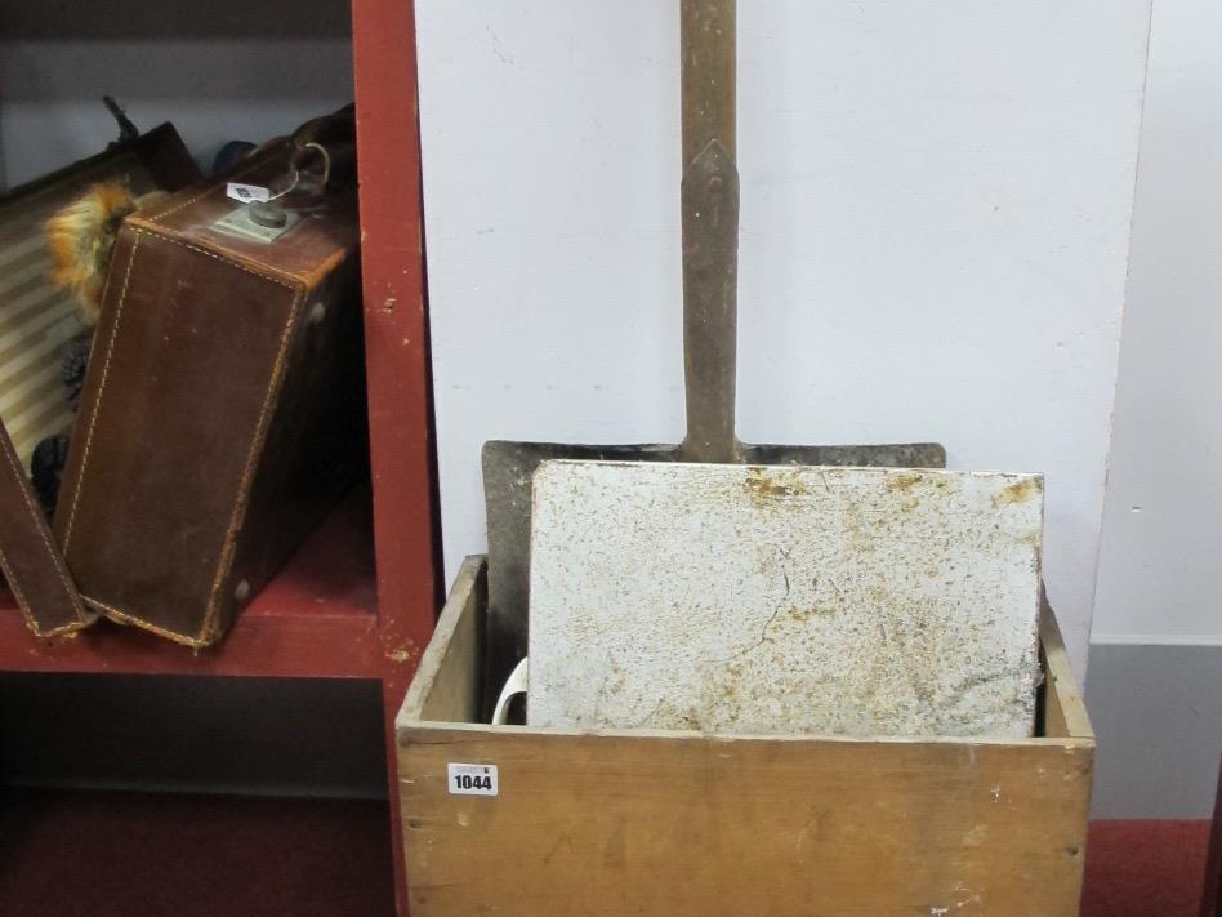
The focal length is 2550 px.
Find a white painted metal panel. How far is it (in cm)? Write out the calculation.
Pixel: (784, 601)
Edges: (533, 597), (1037, 605)
Apparent size = √((1037 - 533)² + (605 - 597)²) = 504 px
Actual size ≈ 36.6 cm
Distance from the camera = focal length × actual size / apparent size = 2550 × 36.6 / 504 = 185.2 cm
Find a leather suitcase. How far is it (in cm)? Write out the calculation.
Pixel: (217, 397)
Edges: (147, 628), (312, 125)
Apparent size = √((312 - 147)² + (628 - 125)²) = 529 px
Actual size ≈ 41.5 cm
Distance from the camera = focal length × actual size / apparent size = 2550 × 41.5 / 529 = 200.0 cm
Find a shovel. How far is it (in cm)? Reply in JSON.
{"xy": [704, 110], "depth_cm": 182.5}
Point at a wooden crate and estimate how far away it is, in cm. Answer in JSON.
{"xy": [739, 889], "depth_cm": 177.5}
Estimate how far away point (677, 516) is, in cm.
186.2
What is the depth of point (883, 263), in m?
1.97
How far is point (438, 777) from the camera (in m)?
1.76
